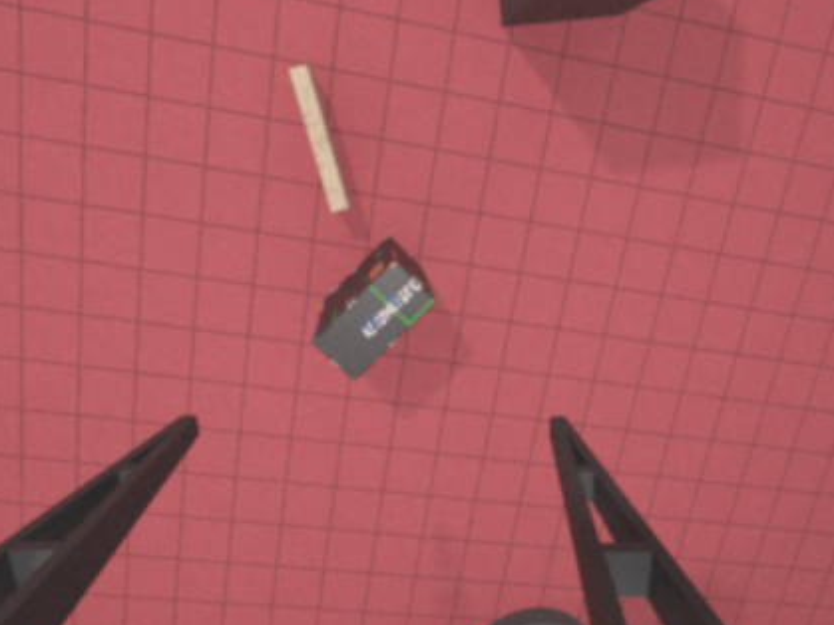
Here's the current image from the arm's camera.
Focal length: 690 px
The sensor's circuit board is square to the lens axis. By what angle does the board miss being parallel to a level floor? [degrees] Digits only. 14
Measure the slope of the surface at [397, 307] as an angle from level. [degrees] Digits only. 0
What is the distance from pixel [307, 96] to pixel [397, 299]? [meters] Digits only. 0.11
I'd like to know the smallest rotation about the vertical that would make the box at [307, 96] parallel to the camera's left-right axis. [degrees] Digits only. 75
